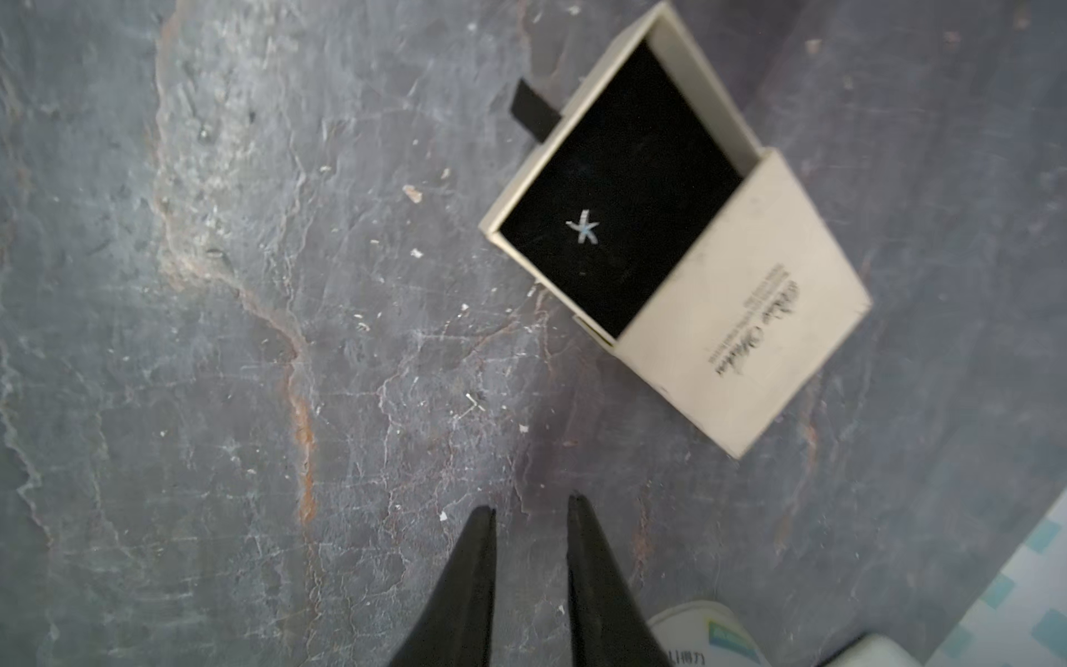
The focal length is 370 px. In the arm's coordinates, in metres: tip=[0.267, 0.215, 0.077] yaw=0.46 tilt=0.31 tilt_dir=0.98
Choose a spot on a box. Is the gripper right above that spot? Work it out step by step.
Box: pixel (661, 218)
Where the gripper would land: (484, 399)
Offset right in the image ~ 0.061 m
Offset up in the image ~ 0.069 m
Image right, in the arm's axes = (cos(yaw), sin(yaw)) = (cos(0.46), sin(0.46)) = (0.896, 0.444)
Image up, in the arm's axes = (-sin(yaw), cos(yaw)) = (-0.444, 0.896)
Move = offset right * image right + offset up * image up = 0.061 * (0.896, 0.444) + 0.069 * (-0.444, 0.896) = (0.024, 0.089) m
New position = tip + move = (0.267, 0.215) + (0.024, 0.089) = (0.291, 0.304) m
Distance to move = sqrt(0.024**2 + 0.089**2) = 0.092 m
Lined up (within 0.02 m)? 0.092 >= 0.02, so no
